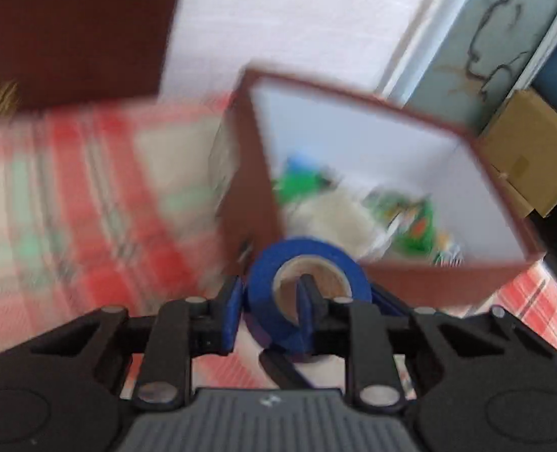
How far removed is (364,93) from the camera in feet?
1.111

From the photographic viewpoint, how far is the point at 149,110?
373mm

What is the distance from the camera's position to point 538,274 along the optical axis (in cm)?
44.6

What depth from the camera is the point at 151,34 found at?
33.5 centimetres

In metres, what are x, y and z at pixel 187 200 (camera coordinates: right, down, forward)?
(-0.078, -0.021, 0.317)

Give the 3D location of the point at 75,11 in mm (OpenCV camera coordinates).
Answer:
(-184, -191, 265)

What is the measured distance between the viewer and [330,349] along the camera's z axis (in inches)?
3.95

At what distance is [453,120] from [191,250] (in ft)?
3.497

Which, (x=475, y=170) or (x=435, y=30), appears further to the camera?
(x=435, y=30)

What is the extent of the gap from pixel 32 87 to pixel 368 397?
0.380m

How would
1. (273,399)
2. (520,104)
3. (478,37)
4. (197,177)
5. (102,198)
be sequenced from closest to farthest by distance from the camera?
1. (273,399)
2. (102,198)
3. (197,177)
4. (478,37)
5. (520,104)

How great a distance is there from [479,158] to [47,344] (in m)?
0.434

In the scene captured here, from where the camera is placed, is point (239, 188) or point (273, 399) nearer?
point (273, 399)

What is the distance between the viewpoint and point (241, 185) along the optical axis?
26.5 cm

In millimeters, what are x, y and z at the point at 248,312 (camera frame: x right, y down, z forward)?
(-11, 32, 138)

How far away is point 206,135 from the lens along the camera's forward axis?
375 mm

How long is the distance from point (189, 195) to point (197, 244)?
5.0 centimetres

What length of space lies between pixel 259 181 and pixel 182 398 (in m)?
0.177

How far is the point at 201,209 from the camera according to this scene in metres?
0.317

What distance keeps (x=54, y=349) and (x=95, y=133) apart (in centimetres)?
29.6

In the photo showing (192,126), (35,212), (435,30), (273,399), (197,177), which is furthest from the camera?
(435,30)

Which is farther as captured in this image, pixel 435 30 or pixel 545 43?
pixel 545 43

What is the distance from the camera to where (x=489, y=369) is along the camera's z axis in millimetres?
66
